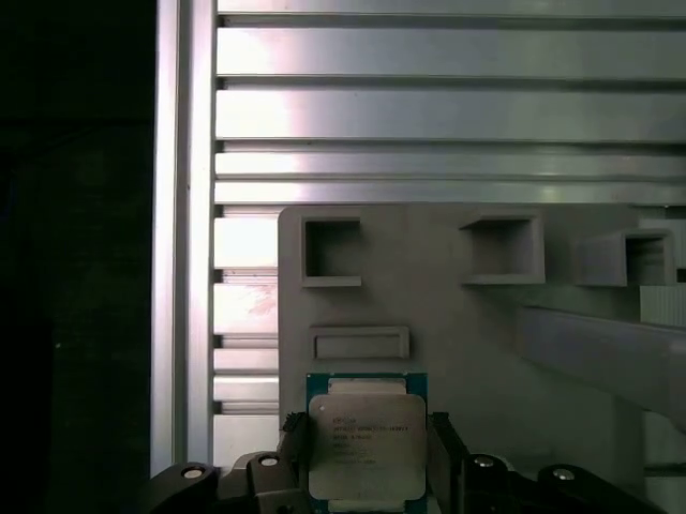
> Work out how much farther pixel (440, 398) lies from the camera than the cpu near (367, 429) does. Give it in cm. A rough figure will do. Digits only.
10
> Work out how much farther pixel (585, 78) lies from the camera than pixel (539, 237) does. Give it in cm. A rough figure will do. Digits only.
5
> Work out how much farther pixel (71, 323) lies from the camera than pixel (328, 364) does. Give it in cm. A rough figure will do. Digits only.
84
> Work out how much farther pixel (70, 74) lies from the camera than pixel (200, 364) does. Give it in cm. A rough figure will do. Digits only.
85
